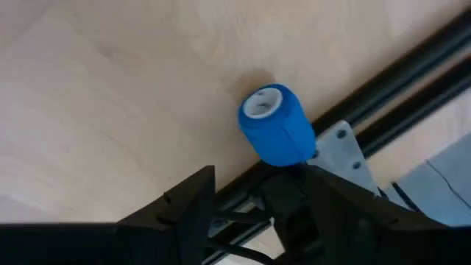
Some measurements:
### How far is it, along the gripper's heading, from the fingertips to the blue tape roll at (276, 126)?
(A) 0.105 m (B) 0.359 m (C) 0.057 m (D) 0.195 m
C

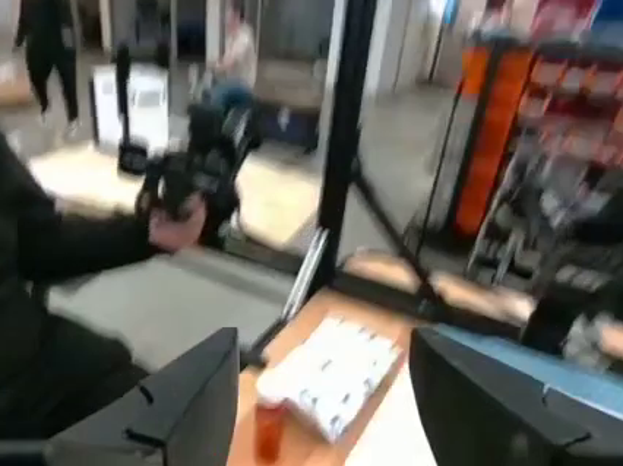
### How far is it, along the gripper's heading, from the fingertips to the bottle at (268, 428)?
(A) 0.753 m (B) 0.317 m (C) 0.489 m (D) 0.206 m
B

